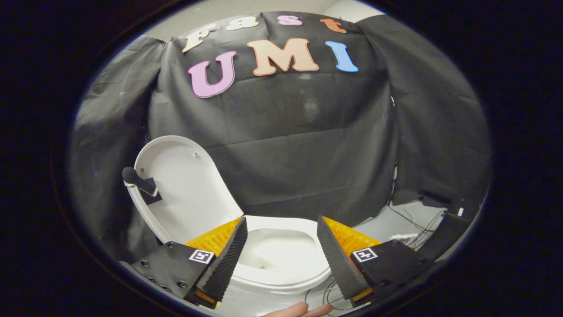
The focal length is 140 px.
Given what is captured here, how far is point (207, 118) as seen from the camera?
0.634 meters

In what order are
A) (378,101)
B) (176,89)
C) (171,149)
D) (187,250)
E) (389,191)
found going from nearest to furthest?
(187,250), (171,149), (176,89), (378,101), (389,191)

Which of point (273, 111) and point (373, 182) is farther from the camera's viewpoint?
point (373, 182)

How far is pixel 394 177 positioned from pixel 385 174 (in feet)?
0.447

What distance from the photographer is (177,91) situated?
573mm

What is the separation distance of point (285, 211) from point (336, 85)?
0.846 metres

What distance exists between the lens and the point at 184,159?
1.353ft

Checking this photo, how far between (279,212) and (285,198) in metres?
0.106

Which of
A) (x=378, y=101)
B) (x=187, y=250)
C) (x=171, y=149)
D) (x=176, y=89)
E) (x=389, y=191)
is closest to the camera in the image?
(x=187, y=250)

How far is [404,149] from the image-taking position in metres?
0.755

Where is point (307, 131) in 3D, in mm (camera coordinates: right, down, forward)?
(113, -185, 691)

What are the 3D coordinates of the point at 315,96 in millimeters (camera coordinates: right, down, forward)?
(157, -400, 649)

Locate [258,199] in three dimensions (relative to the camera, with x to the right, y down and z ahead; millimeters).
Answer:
(-137, 212, 730)

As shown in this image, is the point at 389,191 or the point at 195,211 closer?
the point at 195,211

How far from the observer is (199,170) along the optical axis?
0.461m

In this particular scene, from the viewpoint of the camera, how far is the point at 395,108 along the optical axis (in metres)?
0.710

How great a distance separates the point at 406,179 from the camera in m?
0.817

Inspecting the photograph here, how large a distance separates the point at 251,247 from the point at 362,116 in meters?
0.893

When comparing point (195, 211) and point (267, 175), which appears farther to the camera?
point (267, 175)

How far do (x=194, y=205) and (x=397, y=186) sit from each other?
1.234 metres

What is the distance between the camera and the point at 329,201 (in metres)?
0.770

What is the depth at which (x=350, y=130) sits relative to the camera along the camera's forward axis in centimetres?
71.5

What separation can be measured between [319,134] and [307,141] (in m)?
0.078
